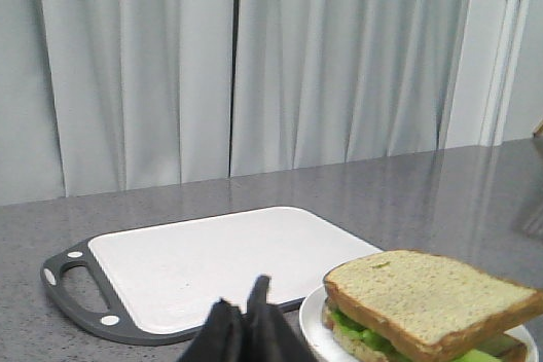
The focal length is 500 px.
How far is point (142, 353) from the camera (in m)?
0.408
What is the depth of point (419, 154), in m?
1.102
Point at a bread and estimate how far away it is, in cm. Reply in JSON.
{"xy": [436, 305], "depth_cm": 36.1}
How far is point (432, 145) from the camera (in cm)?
114.7
